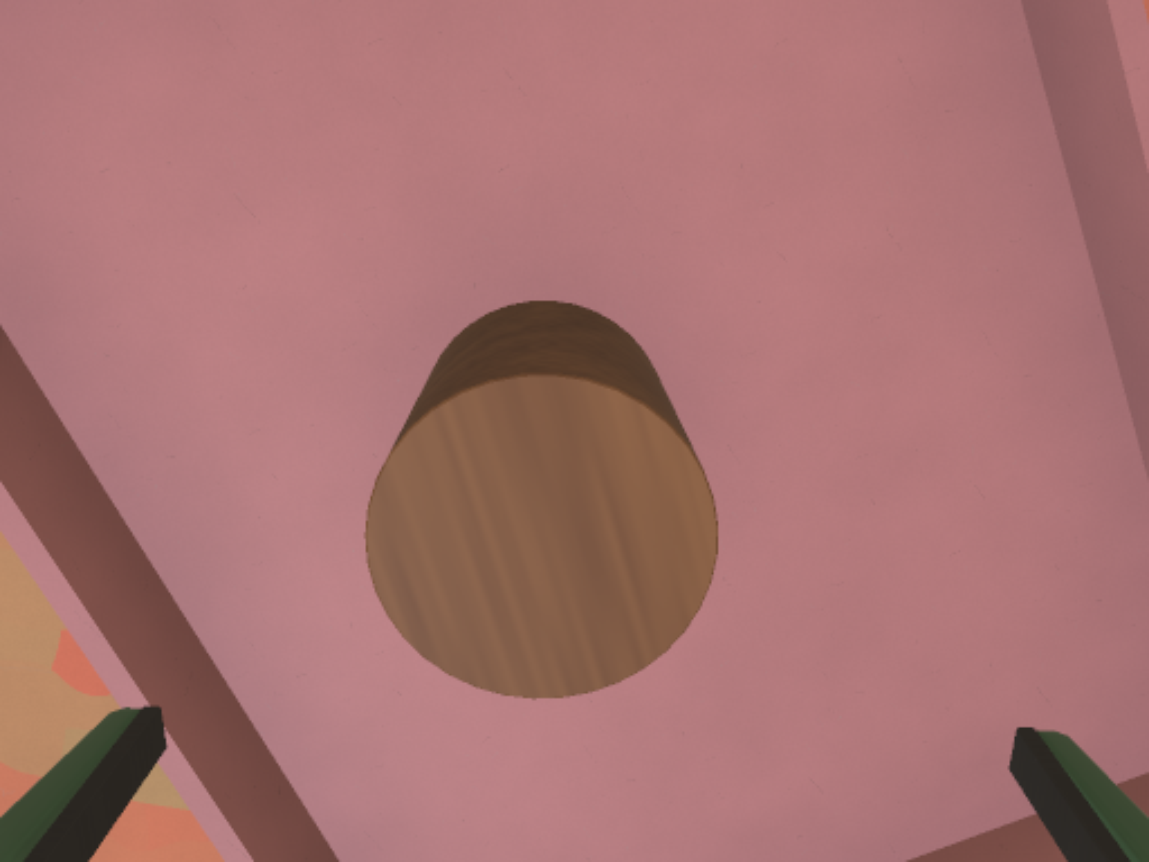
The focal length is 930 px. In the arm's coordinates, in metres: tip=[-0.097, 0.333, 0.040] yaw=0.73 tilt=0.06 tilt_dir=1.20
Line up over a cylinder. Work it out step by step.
Cylinder: pixel (541, 508)
Where the gripper would land: (576, 595)
Error right in the picture ≈ -0.006 m
Error up in the picture ≈ 0.016 m
Picture right, in the arm's axes = (cos(yaw), sin(yaw)) = (cos(0.73), sin(0.73)) = (0.745, 0.667)
Picture up, in the arm's axes = (-sin(yaw), cos(yaw)) = (-0.667, 0.745)
Move = error right × picture right + error up × picture up = -0.006 × (0.745, 0.667) + 0.016 × (-0.667, 0.745) = (-0.015, 0.008) m
Target = tip + move = (-0.097, 0.333) + (-0.015, 0.008) = (-0.112, 0.341) m
Length of the move = √((-0.015)² + 0.008²) = 0.017 m
Lined up before the move (within 0.02 m)? 0.017 < 0.02, so yes
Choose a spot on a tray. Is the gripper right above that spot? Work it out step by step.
Tray: pixel (791, 301)
Where the gripper would land: (576, 595)
Error right in the picture ≈ 0.051 m
Error up in the picture ≈ 0.038 m
Picture right, in the arm's axes = (cos(yaw), sin(yaw)) = (cos(0.73), sin(0.73)) = (0.745, 0.667)
Picture up, in the arm's axes = (-sin(yaw), cos(yaw)) = (-0.667, 0.745)
Move = error right × picture right + error up × picture up = 0.051 × (0.745, 0.667) + 0.038 × (-0.667, 0.745) = (0.013, 0.062) m
Target = tip + move = (-0.097, 0.333) + (0.013, 0.062) = (-0.084, 0.395) m
Length of the move = √(0.013² + 0.062²) = 0.063 m
Lined up (within 0.02 m)? 0.063 ≥ 0.02, so no
